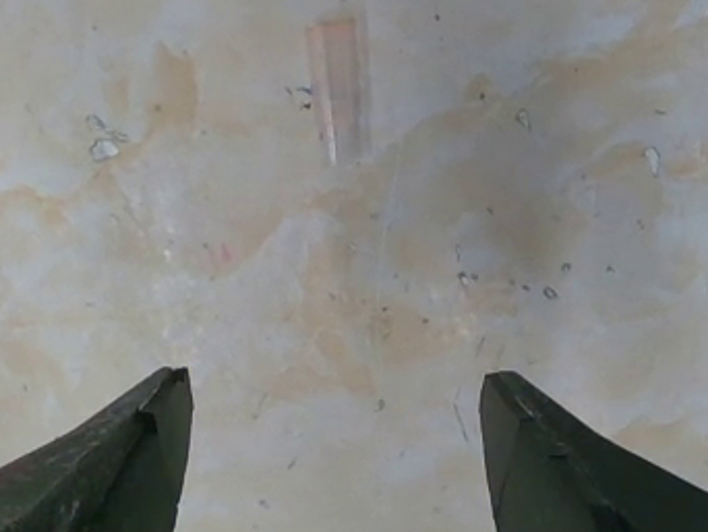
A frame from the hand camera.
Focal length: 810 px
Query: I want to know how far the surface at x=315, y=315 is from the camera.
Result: about 8.5 in
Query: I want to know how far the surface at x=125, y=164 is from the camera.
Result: about 8.6 in
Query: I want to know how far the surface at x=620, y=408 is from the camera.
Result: about 7.9 in
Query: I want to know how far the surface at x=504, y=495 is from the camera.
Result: about 5.0 in
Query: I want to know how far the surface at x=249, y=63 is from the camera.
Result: about 7.9 in
